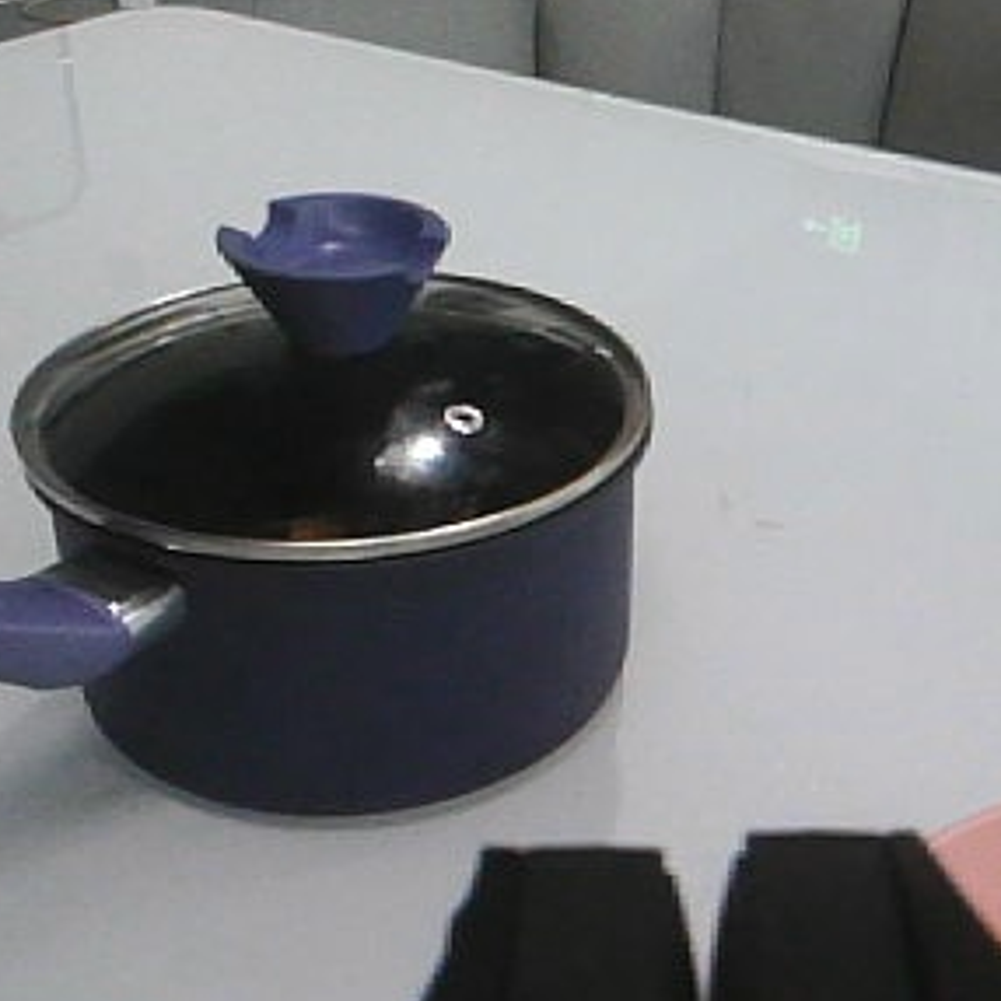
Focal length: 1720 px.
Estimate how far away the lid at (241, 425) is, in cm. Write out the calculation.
True span ≈ 16.8 cm
Opposite edges: (16, 436), (649, 406)
Span in the image = √((649 − 16)² + (436 − 406)²) = 634 px
Distance from the camera = focal length × true span / span in the image = 1720 × 16.8 / 634 = 45.6 cm
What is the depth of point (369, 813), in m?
0.455
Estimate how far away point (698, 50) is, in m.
1.262
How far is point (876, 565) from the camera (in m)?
0.577
